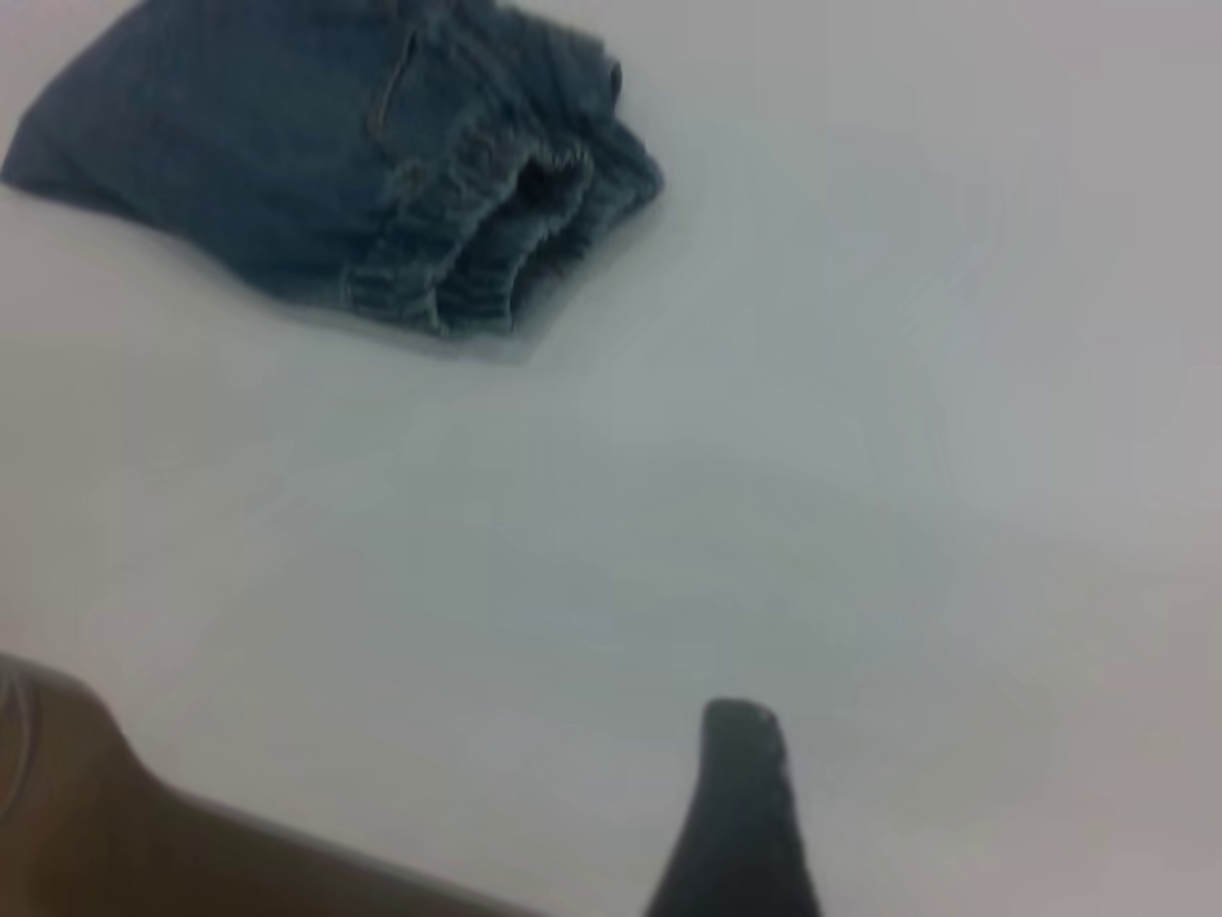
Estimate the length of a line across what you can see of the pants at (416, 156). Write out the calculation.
Actual span ≈ 28.8 cm
Edge pixels: (60, 72), (636, 209)
Span in the image = √((636 − 60)² + (209 − 72)²) = 592 px
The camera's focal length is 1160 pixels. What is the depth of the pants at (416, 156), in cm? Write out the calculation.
Depth = focal length × actual span ÷ span in the image = 1160 × 28.8 ÷ 592 = 56.4 cm
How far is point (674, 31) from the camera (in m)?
0.632
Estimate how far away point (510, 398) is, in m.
0.500
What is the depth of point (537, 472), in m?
0.480
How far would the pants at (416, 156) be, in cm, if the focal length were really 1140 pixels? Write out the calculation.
Depth = focal length × actual span ÷ span in the image = 1140 × 28.8 ÷ 592 = 55.5 cm
